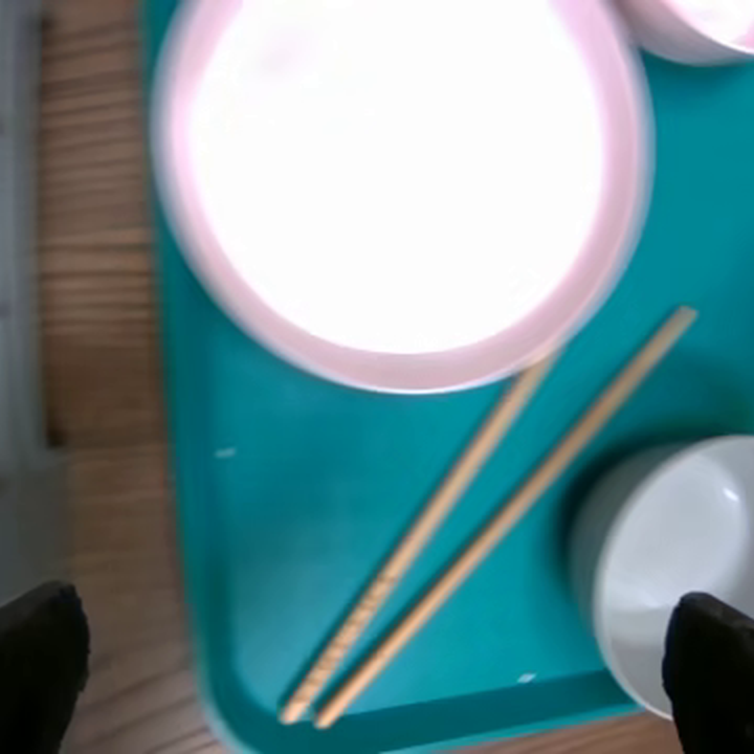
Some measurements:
**Question:** Measure the sideways offset of the bowl at <715, 516> from the jaws.
**Answer:** right 158 mm

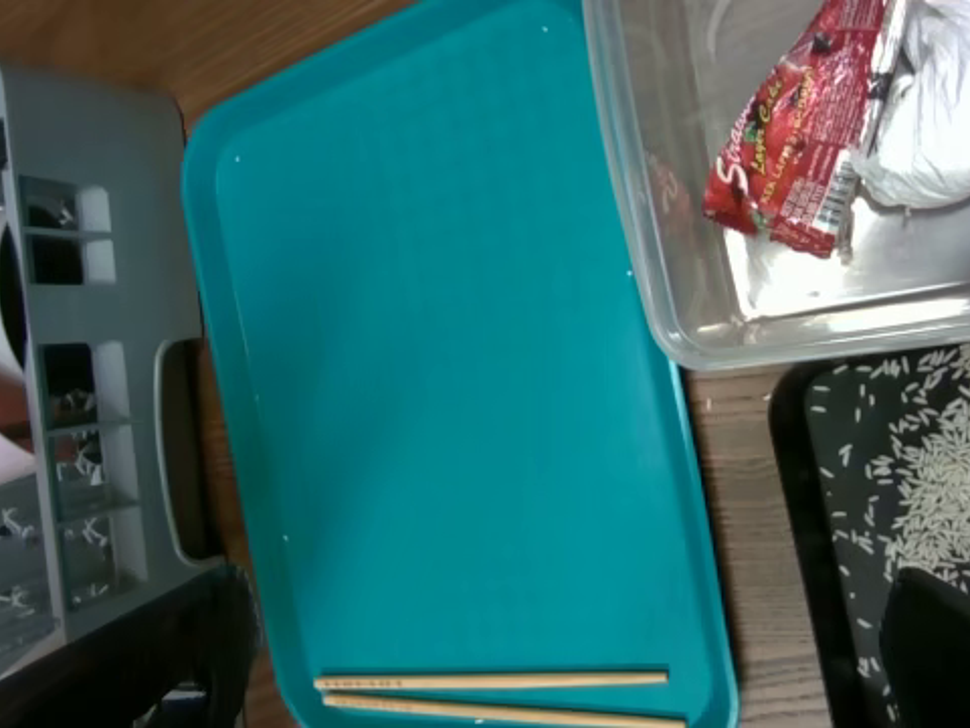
**Question:** Measure the sideways offset of the red wrapper at <781, 183> from the jaws.
**Answer:** right 88 mm

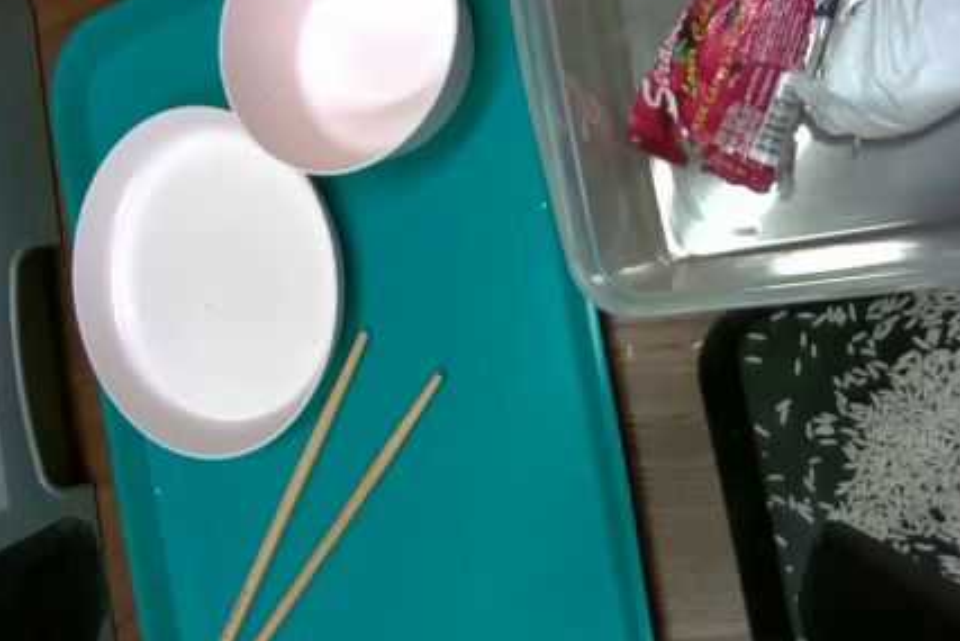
**Question:** Measure the sideways offset of the white tissue at <922, 48> from the jaws.
**Answer:** right 146 mm

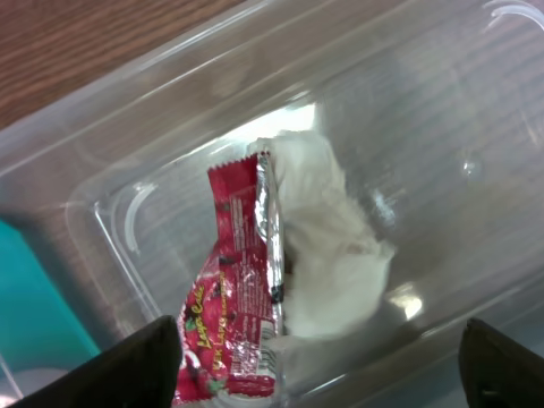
**Question:** Measure the sideways offset of the white tissue at <336, 283> from the jaws.
**Answer:** right 8 mm

